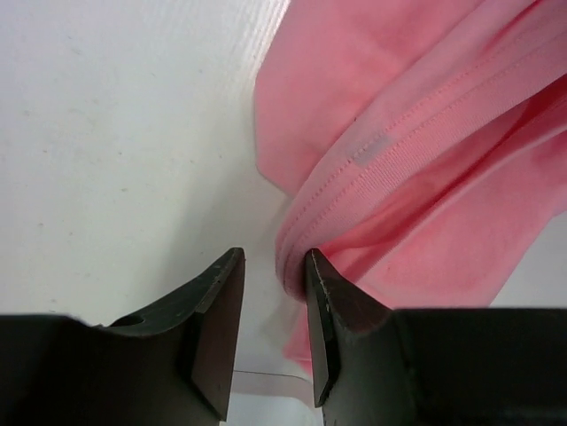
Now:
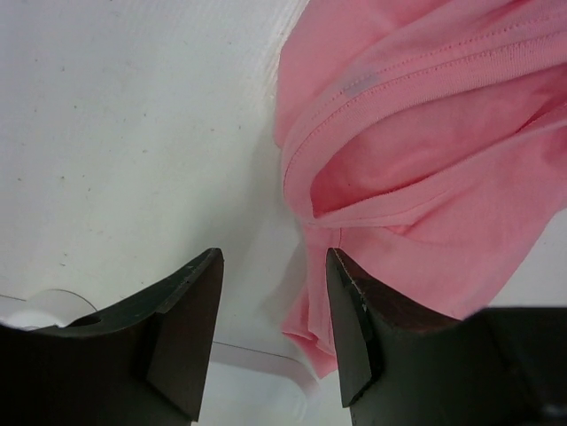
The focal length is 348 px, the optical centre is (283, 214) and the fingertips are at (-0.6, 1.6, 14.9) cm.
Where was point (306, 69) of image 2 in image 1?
[285, 97]
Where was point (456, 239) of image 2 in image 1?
[451, 257]
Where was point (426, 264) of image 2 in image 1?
[423, 282]
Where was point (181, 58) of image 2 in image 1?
[151, 91]
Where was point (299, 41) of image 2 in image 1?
[274, 67]
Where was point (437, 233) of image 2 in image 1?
[431, 252]
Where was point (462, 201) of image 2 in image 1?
[455, 217]
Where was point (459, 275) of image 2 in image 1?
[456, 291]
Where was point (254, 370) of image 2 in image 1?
[261, 395]
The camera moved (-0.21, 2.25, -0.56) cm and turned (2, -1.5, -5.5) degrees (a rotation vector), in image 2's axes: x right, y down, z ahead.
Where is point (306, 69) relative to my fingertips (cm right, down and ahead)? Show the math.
In image 1: (285, 97)
Lens distortion: small
Without the rotation = (285, 97) rotated by (-2, 1.5, 5.5) degrees = (305, 111)
Shift in y = 111 - 69 = 42 px
Pixels from centre = 111 - 214 = -103 px
Depth = (focal length * move down - pixels from centre * move ahead) / shift = (348 * 2.25 - (-103) * (-0.56)) / 42 = (783 - 57.68) / 42 = 725.32 / 42 = 17.3 cm
Right of the camera = (x - centre x) * depth / focal length = (306 - 283) * 17.3 / 348 = 1.1 cm
Down from the camera = (y - centre y) * depth / focal length = (69 - 214) * 17.3 / 348 = -7.2 cm
From the fingertips = (right, down, depth) - fingertips = (1.1, -7.2, 17.3) - (-0.6, 1.6, 14.9) = (1.7, -8.8, 2.4) cm
Would closing now pinch that exact spot? no
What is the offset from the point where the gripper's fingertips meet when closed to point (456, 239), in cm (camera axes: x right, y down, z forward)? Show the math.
In image 1: (451, 257)
Lens distortion: small
Without the rotation = (451, 257) rotated by (-2, 1.5, 5.5) degrees = (458, 287)
Shift in y = 287 - 239 = 48 px
Pixels from centre = 287 - 214 = 73 px
Depth = (focal length * move down - pixels from centre * move ahead) / shift = (348 * 2.25 - 73 * (-0.56)) / 48 = (783 - (-40.88)) / 48 = 823.88 / 48 = 17.2 cm
Right of the camera = (x - centre x) * depth / focal length = (456 - 283) * 17.2 / 348 = 8.6 cm
Down from the camera = (y - centre y) * depth / focal length = (239 - 214) * 17.2 / 348 = 1.2 cm
From the fingertips = (right, down, depth) - fingertips = (8.6, 1.2, 17.2) - (-0.6, 1.6, 14.9) = (9.2, -0.4, 2.3) cm
Would closing now pinch that exact spot? no
